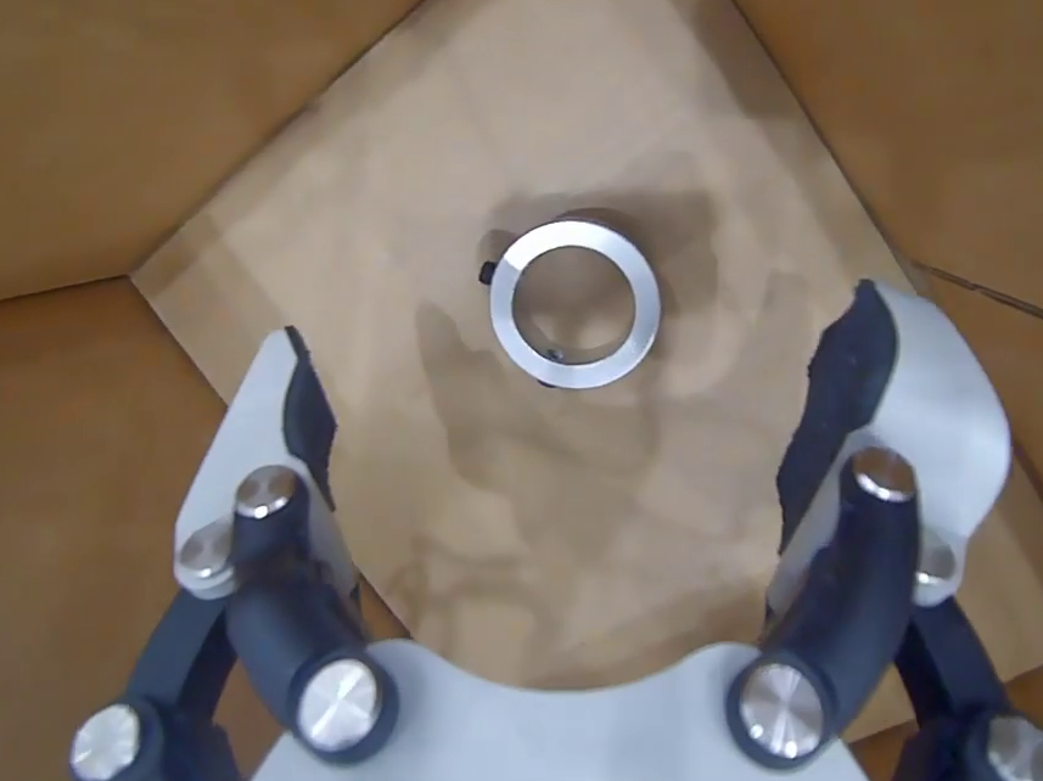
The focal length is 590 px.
How wide is the round metal flange near (570, 234), so I know how far to open the claw? 0.048 m.
